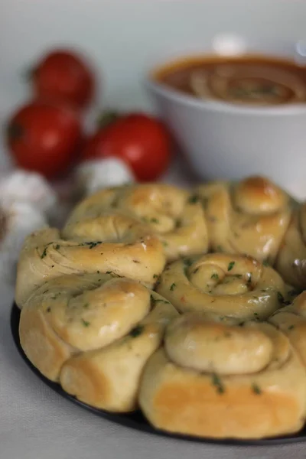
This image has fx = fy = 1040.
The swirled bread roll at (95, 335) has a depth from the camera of 50cm.
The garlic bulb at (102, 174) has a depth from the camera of 69cm.
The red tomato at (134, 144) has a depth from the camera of 74cm.
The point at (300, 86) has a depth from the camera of 73cm.
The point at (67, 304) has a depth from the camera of 51cm.
